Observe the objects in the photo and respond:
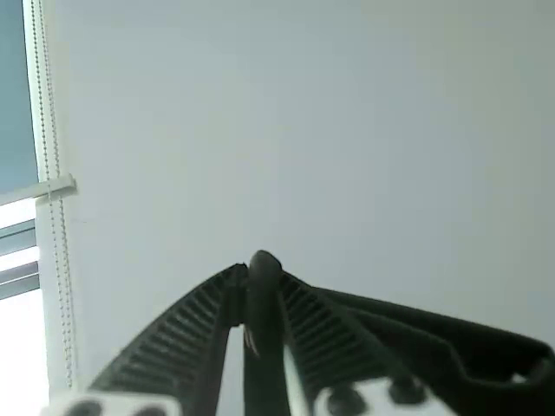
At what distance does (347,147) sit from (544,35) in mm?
332

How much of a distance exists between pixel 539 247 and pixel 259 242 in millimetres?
404

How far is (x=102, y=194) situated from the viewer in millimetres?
742

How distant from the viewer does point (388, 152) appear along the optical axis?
0.608 meters

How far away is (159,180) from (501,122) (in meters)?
0.562

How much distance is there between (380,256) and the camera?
0.587 metres

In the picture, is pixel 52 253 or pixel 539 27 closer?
pixel 539 27

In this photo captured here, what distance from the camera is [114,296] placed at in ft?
2.280

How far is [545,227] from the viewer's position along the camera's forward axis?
54.8 centimetres

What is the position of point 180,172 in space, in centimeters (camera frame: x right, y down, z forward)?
(-17.1, -6.7, 69.7)

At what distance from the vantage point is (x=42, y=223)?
764mm

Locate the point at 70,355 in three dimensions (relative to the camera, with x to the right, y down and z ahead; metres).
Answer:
(-0.365, 0.260, 0.697)

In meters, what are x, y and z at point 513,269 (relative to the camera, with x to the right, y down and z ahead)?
(0.331, 0.084, 0.549)

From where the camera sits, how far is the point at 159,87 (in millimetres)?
739

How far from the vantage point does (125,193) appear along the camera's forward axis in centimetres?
72.6

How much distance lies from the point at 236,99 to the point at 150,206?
0.246 meters

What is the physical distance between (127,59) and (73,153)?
0.214m

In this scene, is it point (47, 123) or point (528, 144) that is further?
point (47, 123)

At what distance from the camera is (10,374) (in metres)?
0.860

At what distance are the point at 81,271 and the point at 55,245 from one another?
7.6cm

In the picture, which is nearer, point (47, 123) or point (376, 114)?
point (376, 114)
